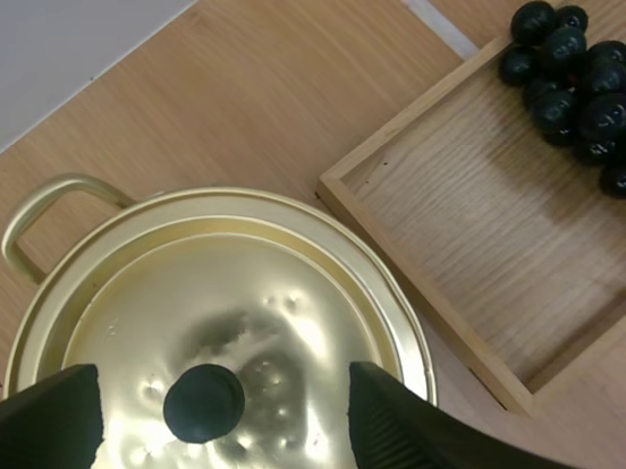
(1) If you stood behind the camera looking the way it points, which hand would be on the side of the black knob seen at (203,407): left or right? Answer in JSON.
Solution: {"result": "left"}
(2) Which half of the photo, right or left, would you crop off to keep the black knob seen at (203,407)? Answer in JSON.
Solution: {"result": "right"}
